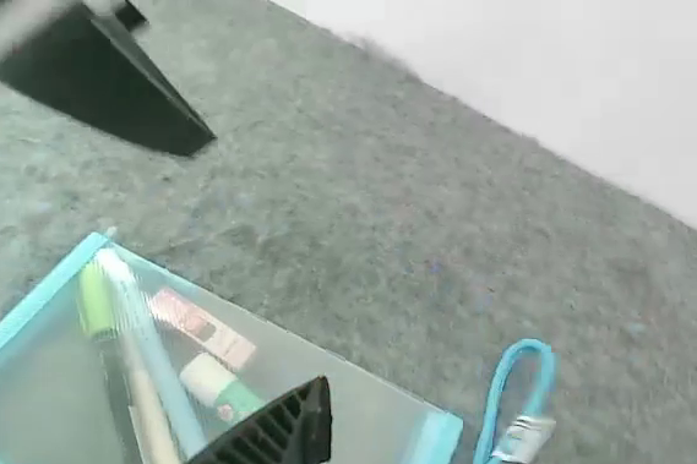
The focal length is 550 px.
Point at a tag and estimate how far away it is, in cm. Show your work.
Position in the image: (527, 434)
Endpoints: (509, 428), (539, 449)
Apparent span = sqrt((539 - 509)**2 + (449 - 428)**2) = 37 px
Physical span ~ 2.0 cm
Distance from the camera = focal length * physical span / apparent span = 550 * 2.0 / 37 = 29.7 cm
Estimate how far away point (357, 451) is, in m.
0.279
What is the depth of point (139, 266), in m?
0.307
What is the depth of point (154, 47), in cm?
40.4
